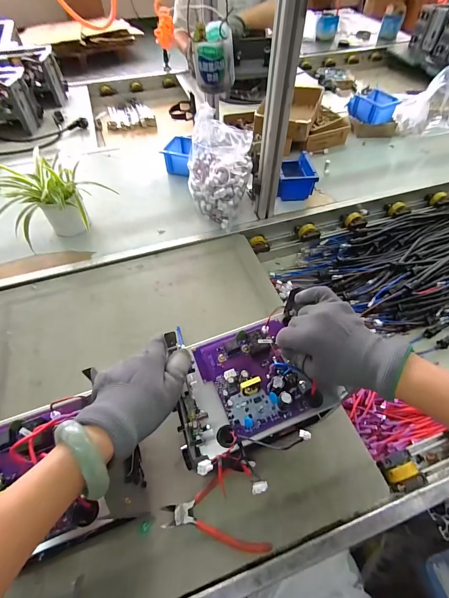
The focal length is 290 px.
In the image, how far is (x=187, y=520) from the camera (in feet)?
1.342

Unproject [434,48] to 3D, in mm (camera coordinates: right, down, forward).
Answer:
(1078, -1289, 1508)

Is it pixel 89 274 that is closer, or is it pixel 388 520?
pixel 388 520

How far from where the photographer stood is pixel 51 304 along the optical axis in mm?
630

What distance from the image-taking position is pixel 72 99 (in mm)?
1226

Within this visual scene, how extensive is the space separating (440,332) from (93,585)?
77.2 centimetres

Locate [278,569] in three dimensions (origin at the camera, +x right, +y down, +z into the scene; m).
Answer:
(0.070, 0.349, 0.379)

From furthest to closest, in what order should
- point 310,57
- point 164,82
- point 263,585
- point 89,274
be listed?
point 310,57, point 164,82, point 89,274, point 263,585

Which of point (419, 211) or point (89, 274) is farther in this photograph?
point (419, 211)

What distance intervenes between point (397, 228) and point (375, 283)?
204 millimetres

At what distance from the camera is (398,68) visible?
1560 mm

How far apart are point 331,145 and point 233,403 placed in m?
0.944

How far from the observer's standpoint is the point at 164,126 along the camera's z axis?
1261 mm

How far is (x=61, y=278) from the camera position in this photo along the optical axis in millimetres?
675

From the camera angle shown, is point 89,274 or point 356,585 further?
point 89,274

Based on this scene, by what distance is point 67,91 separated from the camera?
1238mm

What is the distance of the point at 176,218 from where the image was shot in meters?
0.798

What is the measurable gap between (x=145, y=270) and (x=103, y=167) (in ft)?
1.465

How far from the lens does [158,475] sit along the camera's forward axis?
1.450 feet

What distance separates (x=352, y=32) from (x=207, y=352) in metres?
2.301

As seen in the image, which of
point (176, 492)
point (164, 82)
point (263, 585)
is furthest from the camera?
point (164, 82)

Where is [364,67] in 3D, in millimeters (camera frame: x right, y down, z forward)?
(763, -1260, 1596)

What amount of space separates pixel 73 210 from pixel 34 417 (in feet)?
1.891
